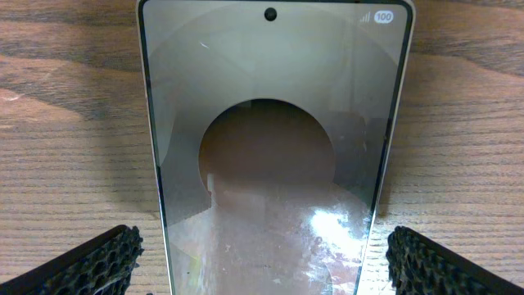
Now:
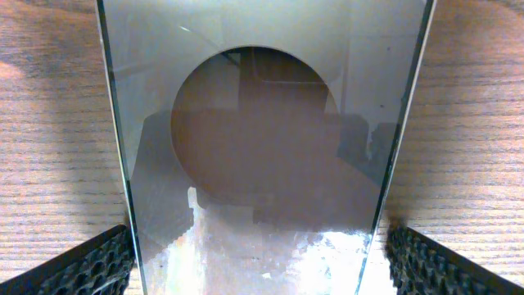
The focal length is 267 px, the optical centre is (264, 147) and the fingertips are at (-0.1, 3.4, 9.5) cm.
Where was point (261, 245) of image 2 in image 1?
[272, 255]
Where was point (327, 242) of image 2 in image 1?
[327, 252]
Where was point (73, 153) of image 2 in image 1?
[117, 179]
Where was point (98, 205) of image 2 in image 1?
[135, 220]
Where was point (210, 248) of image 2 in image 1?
[228, 257]
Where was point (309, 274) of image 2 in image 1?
[313, 279]
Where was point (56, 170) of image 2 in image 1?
[103, 192]
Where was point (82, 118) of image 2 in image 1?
[125, 151]
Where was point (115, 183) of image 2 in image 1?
[150, 203]
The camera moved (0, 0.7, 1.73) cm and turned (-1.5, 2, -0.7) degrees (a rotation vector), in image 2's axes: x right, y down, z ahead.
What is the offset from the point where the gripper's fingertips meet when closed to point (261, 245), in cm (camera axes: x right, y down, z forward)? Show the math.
Match in image 1: (272, 255)
Lens distortion: small
With the camera's turn undone = (272, 255) rotated by (1.5, -2, 0.7) degrees = (261, 247)
Disparity in y = 247 - 245 = 2 px, too small to triangulate
Depth by eye ≈ 9.6 cm
Right of the camera = (x - centre x) × depth / focal length = (261 - 264) × 9.6 / 267 = -0.1 cm
Down from the camera = (y - centre y) × depth / focal length = (245 - 147) × 9.6 / 267 = 3.5 cm
From the fingertips = (right, down, depth) - fingertips = (-0.1, 3.5, 9.6) - (-0.1, 3.4, 9.5) = (0.0, 0.1, 0.1) cm
Would closing now pinch that exact spot? yes
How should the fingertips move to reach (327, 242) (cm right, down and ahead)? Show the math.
Match in image 1: (327, 252)
Lens distortion: small, but there's too little parallax to triangulate reliably
Depth by eye ≈ 9.5 cm
Right of the camera = (x - centre x) × depth / focal length = (327 - 264) × 9.5 / 267 = 2.2 cm
Down from the camera = (y - centre y) × depth / focal length = (242 - 147) × 9.5 / 267 = 3.4 cm
From the fingertips = (right, down, depth) - fingertips = (2.2, 3.4, 9.5) - (-0.1, 3.4, 9.5) = (2.3, 0.0, 0.0) cm
Would closing now pinch that exact spot? maybe
